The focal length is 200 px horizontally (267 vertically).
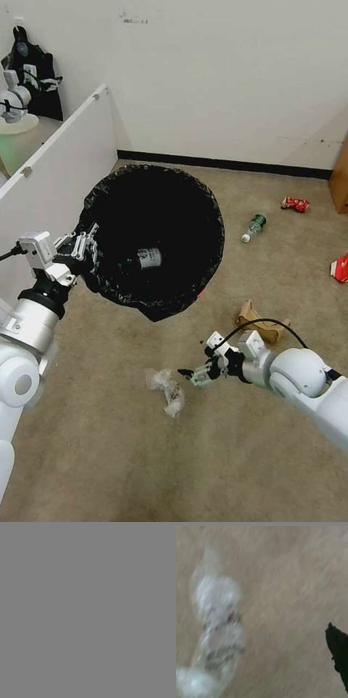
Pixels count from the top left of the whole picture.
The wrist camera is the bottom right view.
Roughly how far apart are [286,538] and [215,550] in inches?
5.01

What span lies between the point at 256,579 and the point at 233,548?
0.062 metres

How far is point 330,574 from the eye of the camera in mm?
363

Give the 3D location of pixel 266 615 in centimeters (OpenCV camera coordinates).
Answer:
(0.6, 0.4, 33.1)

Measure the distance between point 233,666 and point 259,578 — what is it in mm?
130

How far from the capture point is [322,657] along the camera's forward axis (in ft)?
1.038

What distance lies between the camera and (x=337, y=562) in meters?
0.371

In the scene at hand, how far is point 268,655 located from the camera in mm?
310

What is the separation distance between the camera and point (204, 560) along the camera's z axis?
35.4cm

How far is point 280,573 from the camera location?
0.357 m

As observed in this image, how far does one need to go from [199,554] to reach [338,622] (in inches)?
9.75

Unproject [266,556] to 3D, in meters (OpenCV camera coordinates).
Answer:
(0.006, -0.073, 0.366)

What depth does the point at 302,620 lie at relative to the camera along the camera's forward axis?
33.2 cm

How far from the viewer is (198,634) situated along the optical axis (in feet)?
1.019

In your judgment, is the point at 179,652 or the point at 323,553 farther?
the point at 323,553

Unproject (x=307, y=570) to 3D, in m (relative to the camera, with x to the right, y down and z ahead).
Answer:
(0.075, -0.052, 0.362)

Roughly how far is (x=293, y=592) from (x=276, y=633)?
0.201ft

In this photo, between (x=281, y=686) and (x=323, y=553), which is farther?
(x=323, y=553)

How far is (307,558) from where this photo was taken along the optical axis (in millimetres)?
370

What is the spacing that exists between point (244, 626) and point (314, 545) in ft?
0.546
